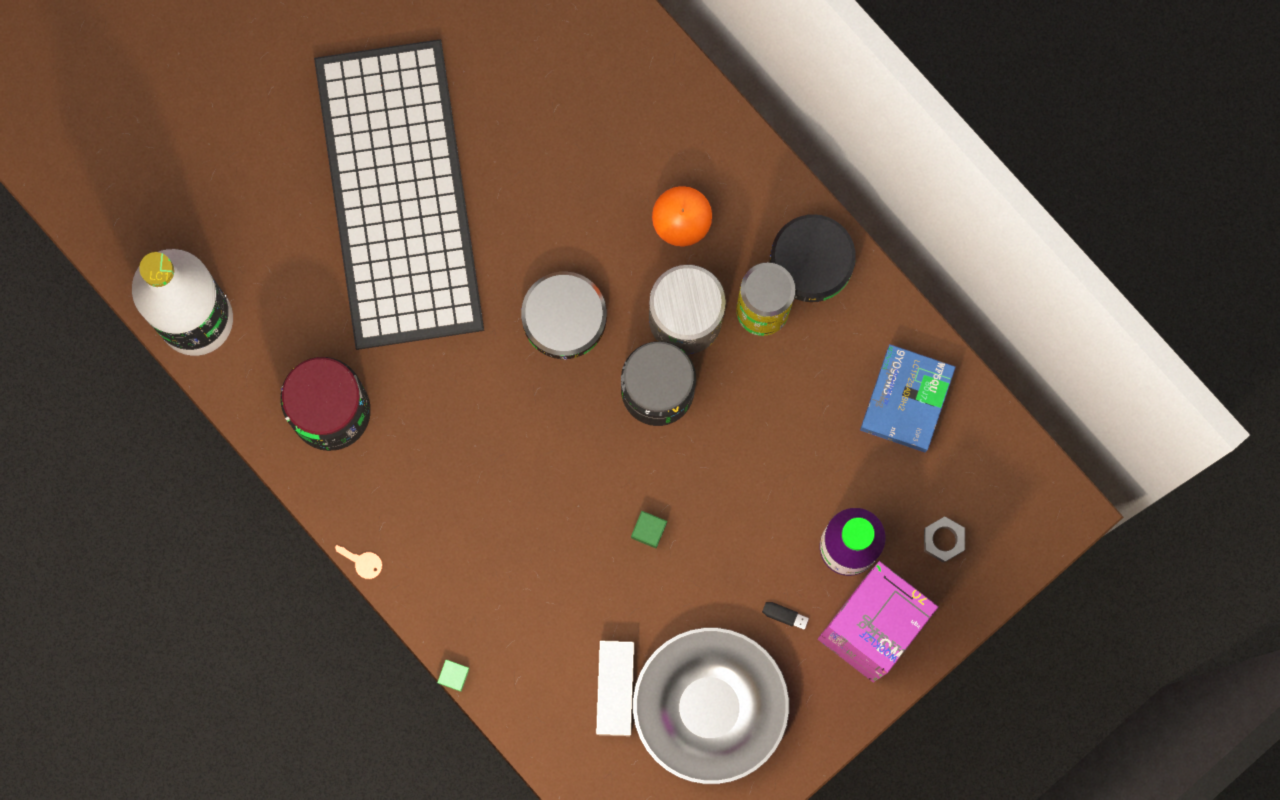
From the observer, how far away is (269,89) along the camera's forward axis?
3536mm

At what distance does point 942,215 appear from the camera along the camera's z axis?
338.0cm

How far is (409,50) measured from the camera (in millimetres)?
3528

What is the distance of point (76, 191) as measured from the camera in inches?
138.65

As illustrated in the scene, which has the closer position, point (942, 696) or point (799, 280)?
point (799, 280)

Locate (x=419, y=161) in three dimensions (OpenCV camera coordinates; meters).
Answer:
(-0.222, -0.240, 3.513)

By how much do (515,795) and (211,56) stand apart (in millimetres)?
1020

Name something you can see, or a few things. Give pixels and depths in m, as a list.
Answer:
- cube (649,529): 3.453 m
- key (363,563): 3.471 m

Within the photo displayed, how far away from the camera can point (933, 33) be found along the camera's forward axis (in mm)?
4205

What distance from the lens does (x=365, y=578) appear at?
11.389 ft

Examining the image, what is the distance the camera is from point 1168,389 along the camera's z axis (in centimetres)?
311.7

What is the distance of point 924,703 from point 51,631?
103.2cm

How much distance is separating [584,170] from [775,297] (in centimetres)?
27.5

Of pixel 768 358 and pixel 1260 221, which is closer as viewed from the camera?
pixel 768 358

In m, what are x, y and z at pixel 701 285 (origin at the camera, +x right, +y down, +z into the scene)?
(0.060, -0.112, 3.401)

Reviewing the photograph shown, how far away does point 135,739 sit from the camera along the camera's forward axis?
4090 millimetres

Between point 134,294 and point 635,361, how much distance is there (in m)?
0.487

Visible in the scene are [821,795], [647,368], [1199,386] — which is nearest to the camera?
[1199,386]
